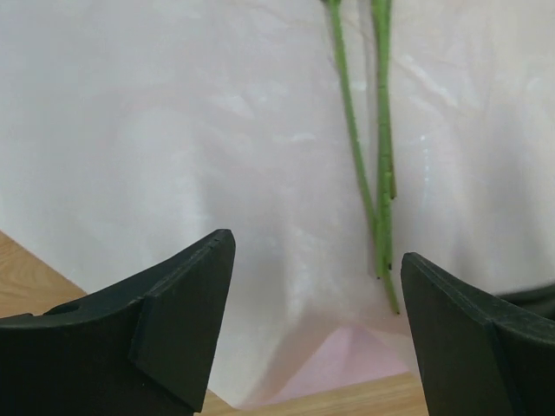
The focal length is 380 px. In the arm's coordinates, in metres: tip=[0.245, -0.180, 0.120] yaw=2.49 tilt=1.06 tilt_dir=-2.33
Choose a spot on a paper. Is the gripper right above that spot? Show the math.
Paper: at (142, 121)
Where the gripper would land: (283, 266)
Offset right in the image ≈ -0.098 m
Offset up in the image ≈ 0.092 m
Image right, in the arm's axes = (cos(yaw), sin(yaw)) = (cos(2.49), sin(2.49)) = (-0.795, 0.606)
Image up, in the arm's axes = (-sin(yaw), cos(yaw)) = (-0.606, -0.795)
Move = offset right · image right + offset up · image up = -0.098 · (-0.795, 0.606) + 0.092 · (-0.606, -0.795) = (0.022, -0.133) m
New position = tip + move = (0.245, -0.180) + (0.022, -0.133) = (0.267, -0.313) m
Distance to move = √(0.022² + (-0.133)²) = 0.135 m
Lined up (within 0.02 m)? 0.135 ≥ 0.02, so no
